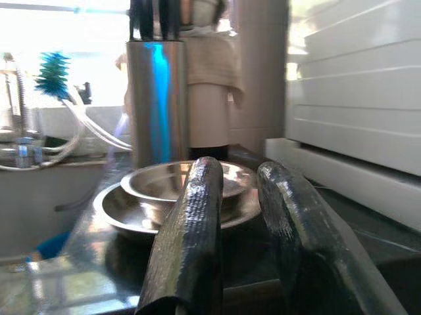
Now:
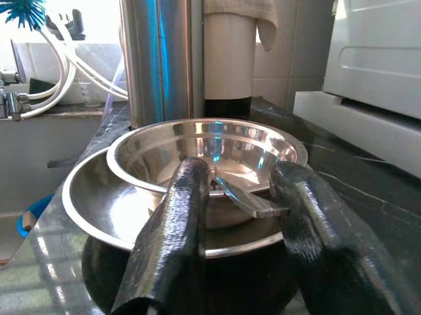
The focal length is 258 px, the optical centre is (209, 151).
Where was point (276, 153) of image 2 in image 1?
[239, 181]
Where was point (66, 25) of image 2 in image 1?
[79, 93]
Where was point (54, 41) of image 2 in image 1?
[71, 106]
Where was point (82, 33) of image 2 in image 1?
[89, 98]
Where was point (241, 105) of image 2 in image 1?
[221, 152]
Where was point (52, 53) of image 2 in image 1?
[67, 115]
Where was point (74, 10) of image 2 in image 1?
[86, 83]
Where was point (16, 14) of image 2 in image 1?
[48, 90]
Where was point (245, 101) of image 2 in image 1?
[223, 148]
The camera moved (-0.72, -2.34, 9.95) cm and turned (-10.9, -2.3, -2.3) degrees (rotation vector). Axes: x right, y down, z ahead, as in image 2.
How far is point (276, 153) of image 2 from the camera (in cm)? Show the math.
In image 1: (239, 181)
Lens distortion: small
With the camera's turn undone = (239, 181) rotated by (10.9, 2.3, 2.3) degrees = (249, 133)
Parallax in x = 249 − 276 = -27 px
Pixels from centre = 249 − 209 = 40 px
Depth = (focal length × move right − pixels from centre × move ahead) / parallax = (258 × (-0.72) − 40 × 9.95) / (-27) = (-185.76 − 398) / (-27) = -583.76 / (-27) = 21.6 cm
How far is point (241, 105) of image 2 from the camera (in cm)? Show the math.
In image 1: (221, 152)
Lens distortion: small
With the camera's turn undone = (221, 152) rotated by (10.9, 2.3, 2.3) degrees = (233, 103)
Parallax in x = 233 − 241 = -8 px, too small to triangulate
Depth by eye ≈ 48.6 cm
